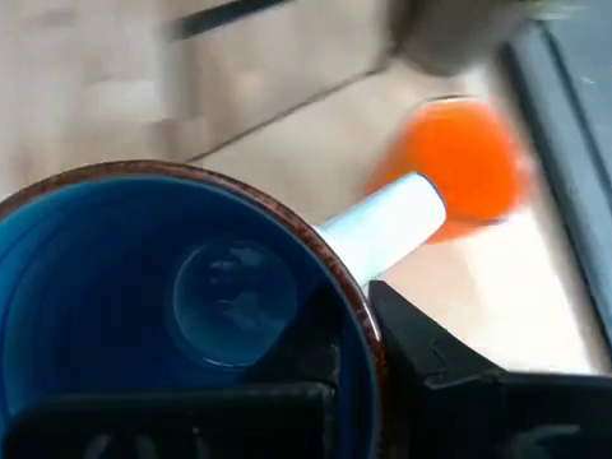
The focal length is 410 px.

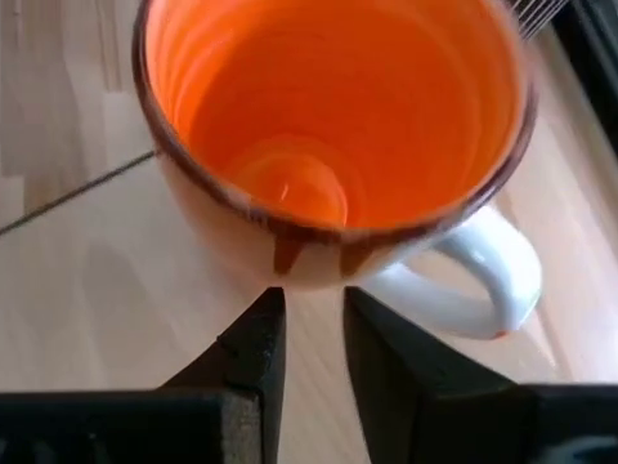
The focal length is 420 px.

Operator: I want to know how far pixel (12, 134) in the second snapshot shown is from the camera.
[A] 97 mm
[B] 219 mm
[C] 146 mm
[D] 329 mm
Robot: [B] 219 mm
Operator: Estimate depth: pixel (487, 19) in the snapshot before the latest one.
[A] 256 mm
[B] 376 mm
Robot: [B] 376 mm
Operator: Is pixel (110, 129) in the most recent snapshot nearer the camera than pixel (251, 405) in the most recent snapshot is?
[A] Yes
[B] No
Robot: [B] No
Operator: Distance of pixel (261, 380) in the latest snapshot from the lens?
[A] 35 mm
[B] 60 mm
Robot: [B] 60 mm
